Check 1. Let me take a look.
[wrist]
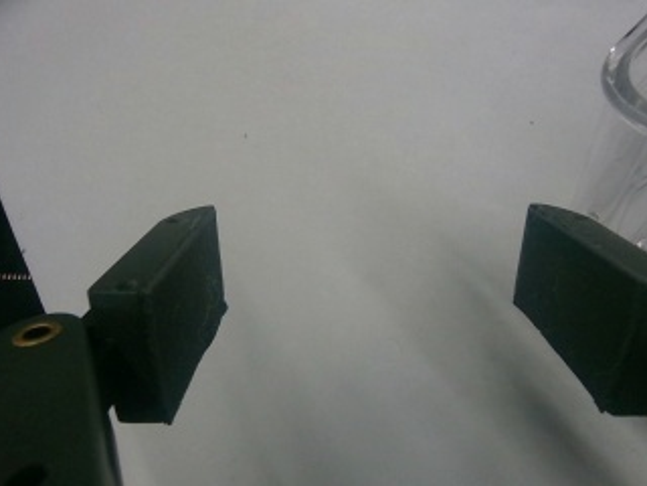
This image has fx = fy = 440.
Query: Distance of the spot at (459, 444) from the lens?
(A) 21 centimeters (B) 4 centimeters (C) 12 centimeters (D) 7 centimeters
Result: C
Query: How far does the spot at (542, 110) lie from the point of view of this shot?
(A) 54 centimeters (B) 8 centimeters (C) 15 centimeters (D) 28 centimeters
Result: C
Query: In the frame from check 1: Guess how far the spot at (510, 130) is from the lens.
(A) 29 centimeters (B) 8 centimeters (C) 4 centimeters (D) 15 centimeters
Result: D
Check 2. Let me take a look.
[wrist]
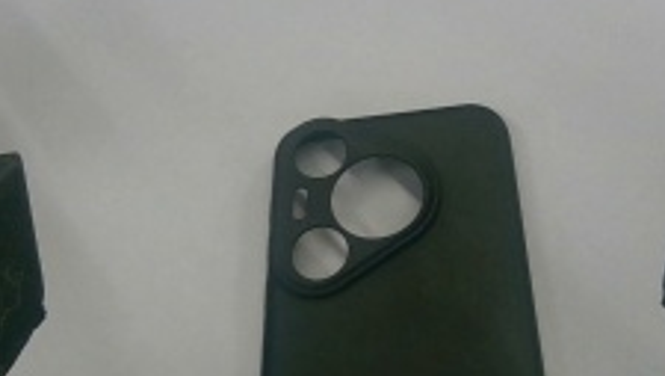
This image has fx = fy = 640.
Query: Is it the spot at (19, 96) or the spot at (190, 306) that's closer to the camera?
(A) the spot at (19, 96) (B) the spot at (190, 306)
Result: B
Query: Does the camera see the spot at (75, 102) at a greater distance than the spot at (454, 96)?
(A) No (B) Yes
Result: B
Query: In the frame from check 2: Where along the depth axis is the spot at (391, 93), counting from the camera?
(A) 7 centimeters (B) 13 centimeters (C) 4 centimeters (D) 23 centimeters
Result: D
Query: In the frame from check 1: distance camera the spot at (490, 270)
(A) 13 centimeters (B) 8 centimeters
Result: A
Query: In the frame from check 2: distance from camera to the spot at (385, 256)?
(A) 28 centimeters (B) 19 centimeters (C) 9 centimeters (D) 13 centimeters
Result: B
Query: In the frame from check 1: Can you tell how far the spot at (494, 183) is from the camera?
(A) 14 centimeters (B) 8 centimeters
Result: A
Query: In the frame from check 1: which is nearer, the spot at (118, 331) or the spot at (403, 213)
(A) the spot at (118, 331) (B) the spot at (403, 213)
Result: A
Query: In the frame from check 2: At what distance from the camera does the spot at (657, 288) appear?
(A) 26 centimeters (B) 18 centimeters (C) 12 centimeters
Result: B
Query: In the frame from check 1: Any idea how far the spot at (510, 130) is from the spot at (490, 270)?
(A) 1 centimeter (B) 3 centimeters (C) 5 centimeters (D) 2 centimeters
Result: C
